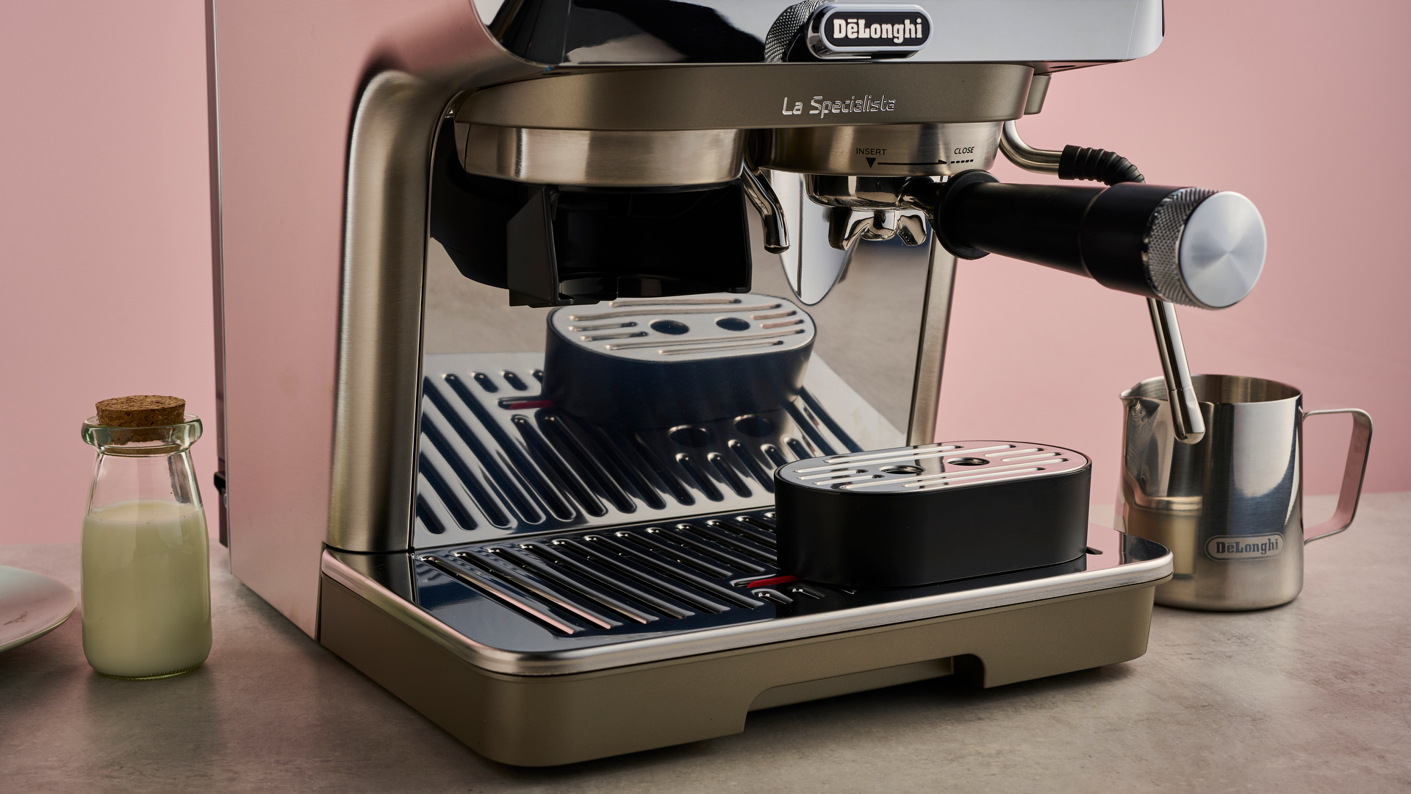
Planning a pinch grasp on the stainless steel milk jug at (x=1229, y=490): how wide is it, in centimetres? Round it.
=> 11 centimetres
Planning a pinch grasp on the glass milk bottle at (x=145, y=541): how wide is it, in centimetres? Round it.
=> 5 centimetres
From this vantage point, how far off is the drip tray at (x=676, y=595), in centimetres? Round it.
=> 82 centimetres
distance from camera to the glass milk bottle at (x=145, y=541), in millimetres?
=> 832 millimetres
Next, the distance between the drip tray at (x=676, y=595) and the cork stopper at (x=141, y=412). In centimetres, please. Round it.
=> 23 centimetres
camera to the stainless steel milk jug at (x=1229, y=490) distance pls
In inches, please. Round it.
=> 37 inches
